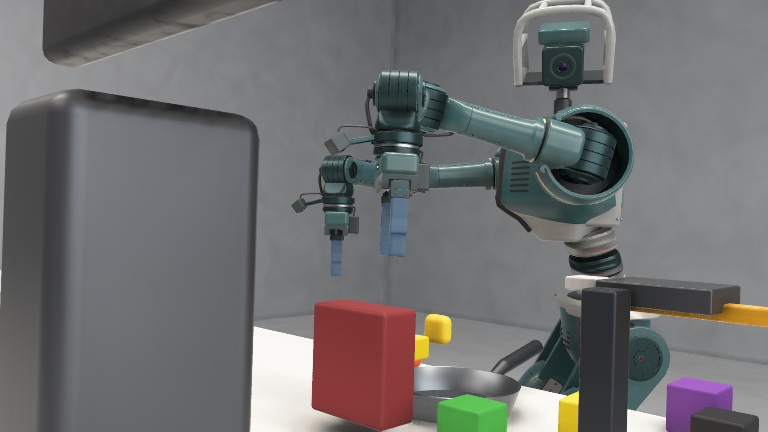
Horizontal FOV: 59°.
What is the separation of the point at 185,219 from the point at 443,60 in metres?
7.524

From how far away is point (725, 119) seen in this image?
18.111ft

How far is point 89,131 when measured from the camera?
10.62 inches

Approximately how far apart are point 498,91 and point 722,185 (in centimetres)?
242.9

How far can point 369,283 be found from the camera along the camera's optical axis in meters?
7.876

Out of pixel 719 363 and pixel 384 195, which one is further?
pixel 719 363

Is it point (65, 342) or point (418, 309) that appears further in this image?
point (418, 309)

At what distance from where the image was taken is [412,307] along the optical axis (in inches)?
307.33

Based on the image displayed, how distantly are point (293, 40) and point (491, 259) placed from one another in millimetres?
3056

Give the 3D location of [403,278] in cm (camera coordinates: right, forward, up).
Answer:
(22.7, 791.4, -72.8)

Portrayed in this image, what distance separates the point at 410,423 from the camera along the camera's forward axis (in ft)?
2.757

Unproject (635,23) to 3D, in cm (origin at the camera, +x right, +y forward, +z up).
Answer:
(224.4, 606.3, 171.8)

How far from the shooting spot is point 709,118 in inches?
220.72

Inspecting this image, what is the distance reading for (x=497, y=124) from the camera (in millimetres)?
1191

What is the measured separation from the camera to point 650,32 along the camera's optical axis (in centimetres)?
596.7

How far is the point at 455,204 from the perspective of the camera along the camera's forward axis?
291.87 inches

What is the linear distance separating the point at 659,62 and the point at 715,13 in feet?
1.856

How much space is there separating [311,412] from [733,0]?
582.6cm

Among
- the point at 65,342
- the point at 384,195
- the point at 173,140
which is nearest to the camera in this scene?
the point at 65,342

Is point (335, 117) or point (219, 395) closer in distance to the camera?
point (219, 395)

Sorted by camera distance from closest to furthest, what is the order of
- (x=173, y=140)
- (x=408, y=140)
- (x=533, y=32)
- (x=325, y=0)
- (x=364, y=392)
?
(x=173, y=140) → (x=364, y=392) → (x=408, y=140) → (x=533, y=32) → (x=325, y=0)

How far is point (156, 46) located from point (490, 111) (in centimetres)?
536.5

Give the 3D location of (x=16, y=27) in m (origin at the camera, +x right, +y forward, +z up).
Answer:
(-2.768, 5.118, 1.420)
